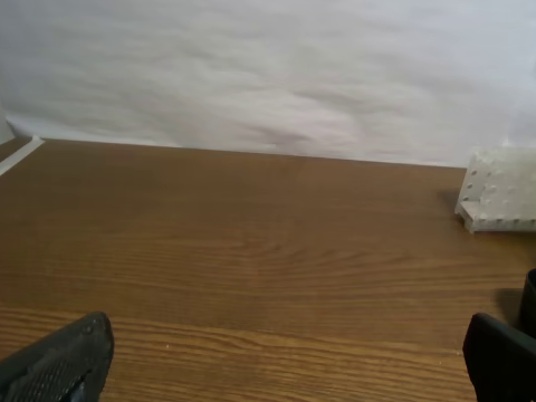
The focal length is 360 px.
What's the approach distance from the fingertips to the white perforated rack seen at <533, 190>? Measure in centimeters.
The white perforated rack seen at <533, 190>: 33.2 cm.
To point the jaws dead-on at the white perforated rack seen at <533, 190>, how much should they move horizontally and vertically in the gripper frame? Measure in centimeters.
Go 27.1 cm right and 10.3 cm down.
